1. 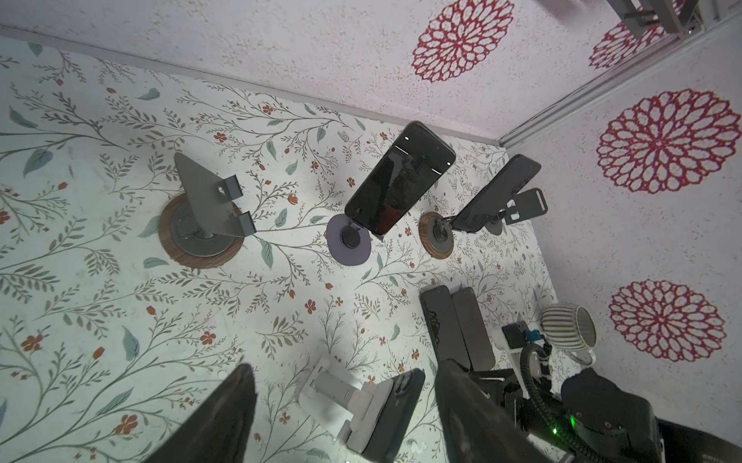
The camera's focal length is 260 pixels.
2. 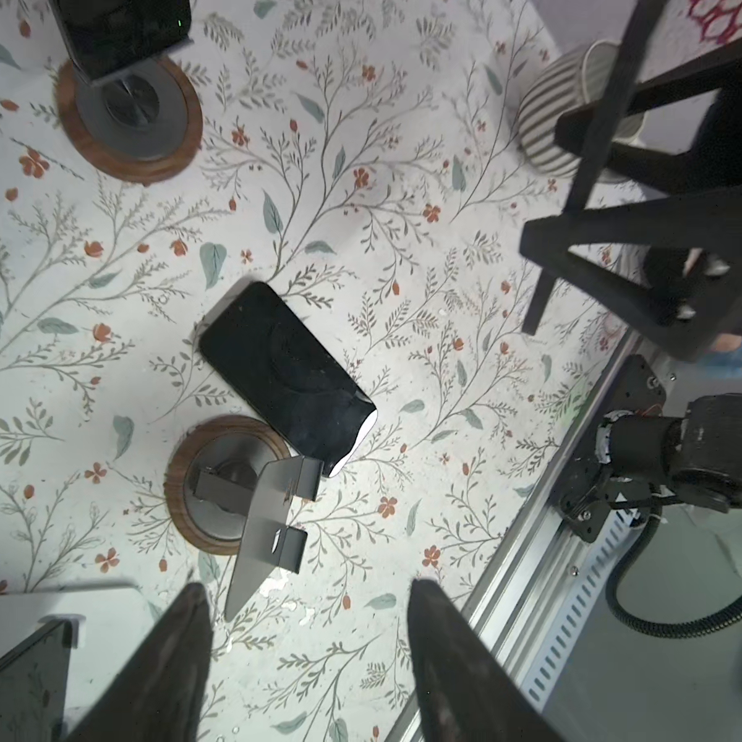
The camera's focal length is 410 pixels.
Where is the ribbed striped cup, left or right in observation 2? right
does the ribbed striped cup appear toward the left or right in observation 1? right
